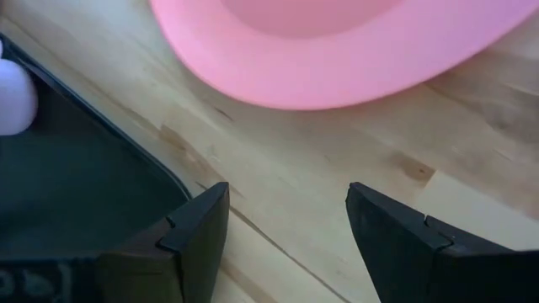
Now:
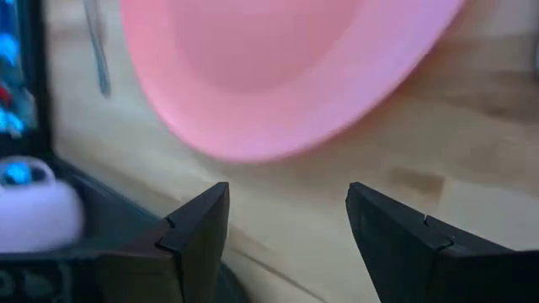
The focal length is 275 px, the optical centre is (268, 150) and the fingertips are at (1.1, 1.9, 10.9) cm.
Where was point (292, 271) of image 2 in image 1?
[265, 224]
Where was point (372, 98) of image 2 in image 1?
[400, 83]
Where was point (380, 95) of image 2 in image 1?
[409, 83]
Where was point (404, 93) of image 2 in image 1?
[430, 86]
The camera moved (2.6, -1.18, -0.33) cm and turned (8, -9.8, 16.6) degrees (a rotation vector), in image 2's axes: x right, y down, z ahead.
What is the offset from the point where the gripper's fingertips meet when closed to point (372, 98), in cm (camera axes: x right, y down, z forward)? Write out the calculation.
Same point in image 1: (400, 83)
Lens distortion: small
Corrected for the turn = (400, 83) rotated by (-8, 9.8, -16.6) degrees = (435, 74)
Disparity in x = 435 - 372 = 63 px
Pixels from centre = 435 - 268 = 167 px
Depth = (focal length * move right - pixels from centre * move ahead) / disparity = (275 * 2.6 - 167 * (-0.33)) / 63 = (715 - (-55.11)) / 63 = 770.11 / 63 = 12.2 cm
Right of the camera = (x - centre x) * depth / focal length = (372 - 268) * 12.2 / 275 = 4.6 cm
Down from the camera = (y - centre y) * depth / focal length = (98 - 150) * 12.2 / 275 = -2.3 cm
From the fingertips = (right, down, depth) - fingertips = (4.6, -2.3, 12.2) - (1.1, 1.9, 10.9) = (3.5, -4.2, 1.3) cm
Between the fingers? no
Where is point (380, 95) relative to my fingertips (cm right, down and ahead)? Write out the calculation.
Same point in image 1: (409, 83)
Lens distortion: small
Corrected for the turn = (409, 83) rotated by (-8, 9.8, -16.6) degrees = (445, 71)
Disparity in x = 445 - 380 = 65 px
Pixels from centre = 445 - 268 = 177 px
Depth = (focal length * move right - pixels from centre * move ahead) / disparity = (275 * 2.6 - 177 * (-0.33)) / 65 = (715 - (-58.41)) / 65 = 773.41 / 65 = 11.9 cm
Right of the camera = (x - centre x) * depth / focal length = (380 - 268) * 11.9 / 275 = 4.8 cm
Down from the camera = (y - centre y) * depth / focal length = (95 - 150) * 11.9 / 275 = -2.4 cm
From the fingertips = (right, down, depth) - fingertips = (4.8, -2.4, 11.9) - (1.1, 1.9, 10.9) = (3.7, -4.3, 1.0) cm
Between the fingers? no
